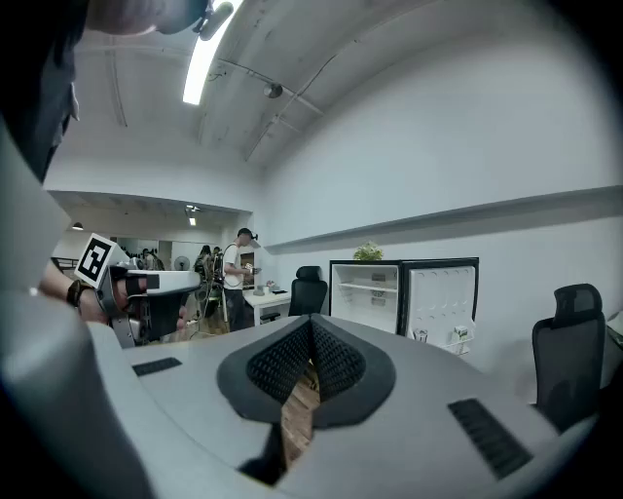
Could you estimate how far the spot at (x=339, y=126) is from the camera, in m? 1.265 m.
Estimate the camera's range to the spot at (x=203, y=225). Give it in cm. 487.5 cm.
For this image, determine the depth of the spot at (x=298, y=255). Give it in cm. 189.7 cm.
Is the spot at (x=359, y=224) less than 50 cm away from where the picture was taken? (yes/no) No.
